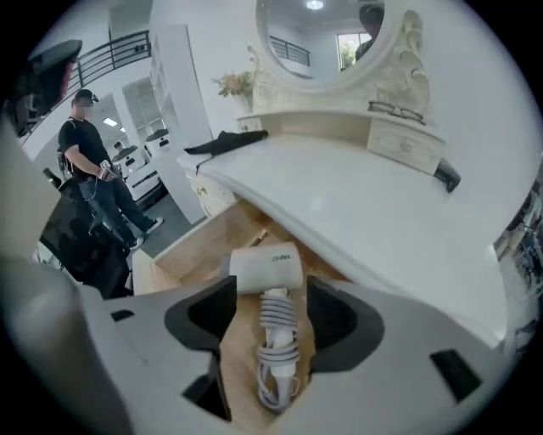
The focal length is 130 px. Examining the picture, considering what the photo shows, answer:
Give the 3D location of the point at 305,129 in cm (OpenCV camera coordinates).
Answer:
(12.9, -32.6, 42.2)

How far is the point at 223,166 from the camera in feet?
0.88

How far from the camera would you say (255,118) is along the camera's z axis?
42.9cm

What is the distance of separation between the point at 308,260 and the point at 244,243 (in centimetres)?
14.4

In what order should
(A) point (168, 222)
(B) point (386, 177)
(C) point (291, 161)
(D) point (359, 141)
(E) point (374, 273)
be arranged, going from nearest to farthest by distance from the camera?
(E) point (374, 273) < (B) point (386, 177) < (C) point (291, 161) < (D) point (359, 141) < (A) point (168, 222)

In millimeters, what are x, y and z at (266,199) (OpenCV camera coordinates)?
(-6, -21, 162)

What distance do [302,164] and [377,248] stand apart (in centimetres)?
18.2

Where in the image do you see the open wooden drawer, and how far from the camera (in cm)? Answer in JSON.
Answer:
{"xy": [199, 245], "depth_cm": 23.1}

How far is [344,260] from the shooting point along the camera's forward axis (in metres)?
0.10

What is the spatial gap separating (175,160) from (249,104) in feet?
2.77

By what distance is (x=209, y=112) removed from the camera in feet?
2.72

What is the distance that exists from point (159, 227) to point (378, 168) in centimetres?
216.9

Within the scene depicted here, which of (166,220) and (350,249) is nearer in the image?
(350,249)

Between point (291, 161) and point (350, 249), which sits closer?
point (350, 249)

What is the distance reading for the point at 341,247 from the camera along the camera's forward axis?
102mm

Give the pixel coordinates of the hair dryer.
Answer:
[265,267]

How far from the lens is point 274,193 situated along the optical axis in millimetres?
168

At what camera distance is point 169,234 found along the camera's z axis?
1333 millimetres

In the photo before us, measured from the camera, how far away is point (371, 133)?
217 mm
